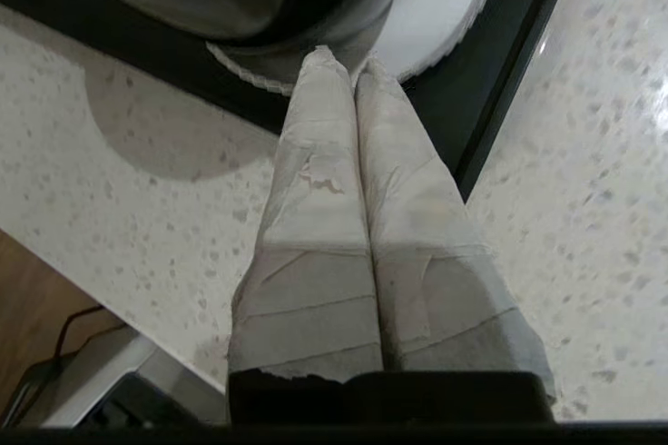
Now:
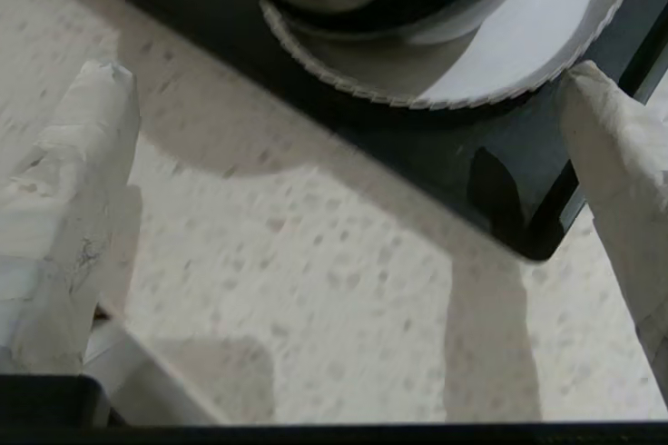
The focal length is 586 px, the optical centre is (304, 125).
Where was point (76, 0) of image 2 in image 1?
[43, 45]
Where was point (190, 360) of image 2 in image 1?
[187, 344]
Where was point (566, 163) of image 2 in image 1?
[475, 124]
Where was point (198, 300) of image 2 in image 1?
[186, 291]
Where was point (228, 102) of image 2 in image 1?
[185, 115]
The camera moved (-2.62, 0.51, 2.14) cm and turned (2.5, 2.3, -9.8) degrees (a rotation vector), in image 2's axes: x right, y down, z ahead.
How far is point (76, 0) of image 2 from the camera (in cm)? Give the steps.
Match in image 1: (43, 45)
Lens distortion: small
Corrected for the turn = (43, 45) rotated by (-2.5, -2.3, 9.8) degrees = (32, 24)
Parallax in x = 32 - 76 = -44 px
Pixels from centre = 32 - 304 = -272 px
Depth = (focal length · move right - pixels from centre · move ahead) / parallax = (586 · (-2.62) - (-272) · 2.14) / (-44) = (-1535.32 - (-582.08)) / (-44) = -953.24 / (-44) = 21.7 cm
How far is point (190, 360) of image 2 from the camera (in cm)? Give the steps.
Match in image 1: (187, 344)
Lens distortion: small
Corrected for the turn = (187, 344) rotated by (-2.5, -2.3, 9.8) degrees = (121, 350)
Parallax in x = 121 - 190 = -69 px
Pixels from centre = 121 - 304 = -183 px
Depth = (focal length · move right - pixels from centre · move ahead) / parallax = (586 · (-2.62) - (-183) · 2.14) / (-69) = (-1535.32 - (-391.62)) / (-69) = -1143.7 / (-69) = 16.6 cm
